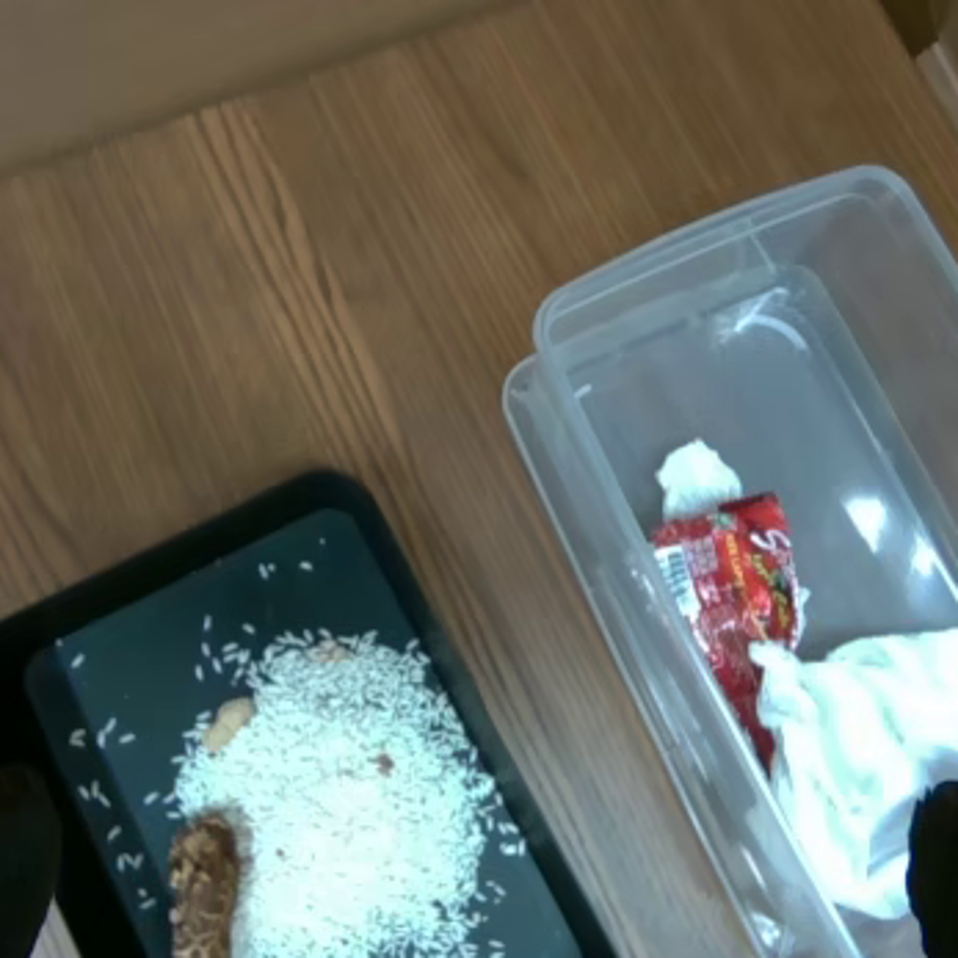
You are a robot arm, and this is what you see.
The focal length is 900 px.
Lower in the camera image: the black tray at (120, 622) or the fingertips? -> the fingertips
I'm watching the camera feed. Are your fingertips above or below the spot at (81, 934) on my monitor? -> above
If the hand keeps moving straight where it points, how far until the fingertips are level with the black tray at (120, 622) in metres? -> 0.270
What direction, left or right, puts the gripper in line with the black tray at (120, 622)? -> left
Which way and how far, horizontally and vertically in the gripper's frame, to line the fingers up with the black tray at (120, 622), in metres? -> left 0.169 and down 0.157
